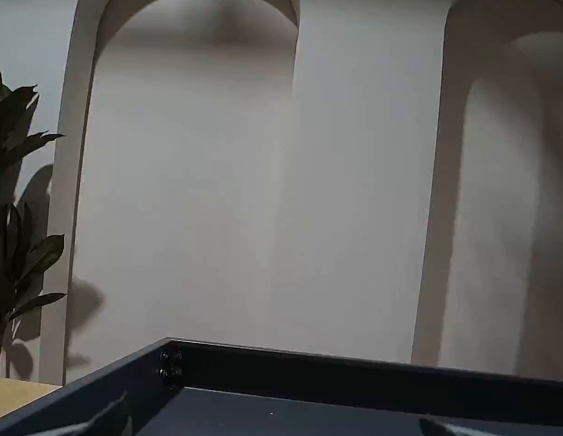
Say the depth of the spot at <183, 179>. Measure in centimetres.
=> 173.4 centimetres
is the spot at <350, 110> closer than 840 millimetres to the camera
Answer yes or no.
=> no
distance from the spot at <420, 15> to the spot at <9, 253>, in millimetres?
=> 1603 millimetres
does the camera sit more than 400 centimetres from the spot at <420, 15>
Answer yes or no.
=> no
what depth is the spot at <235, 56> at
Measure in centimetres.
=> 178.0 centimetres
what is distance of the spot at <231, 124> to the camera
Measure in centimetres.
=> 175.0 centimetres
